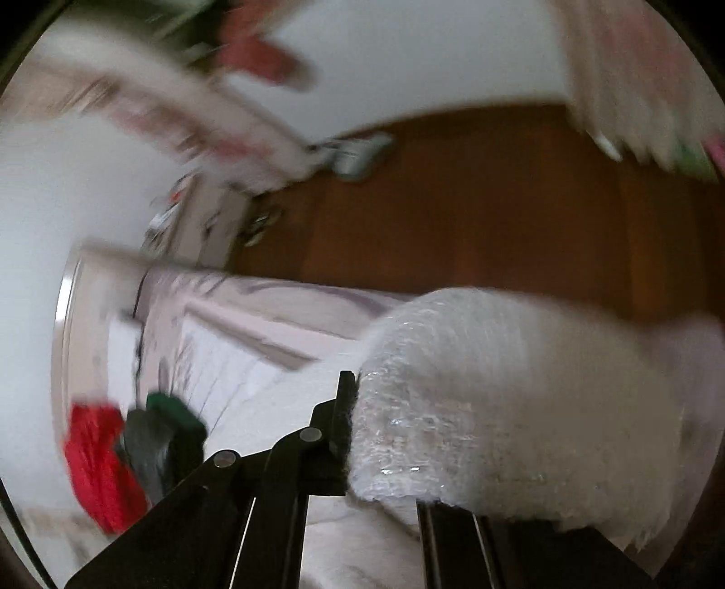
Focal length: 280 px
In the real scene, the surface at [270, 263] and the surface at [299, 101] are separated by 0.77 m, point to point.
The z-distance from the camera to the surface at [299, 101] is 0.92 m.
The surface at [224, 219] is at a depth of 1.47 m.
Measured in 3D, the distance from the surface at [567, 342] to the surface at [224, 219] is 1.75 m.
The surface at [270, 263] lies at roughly 1.28 m from the camera.
The camera is separated from the surface at [567, 342] by 0.10 m.
From the lens, the surface at [173, 173] is about 1.42 m away.
A string stretched from the surface at [361, 221] to the surface at [173, 173] would measure 1.52 m.
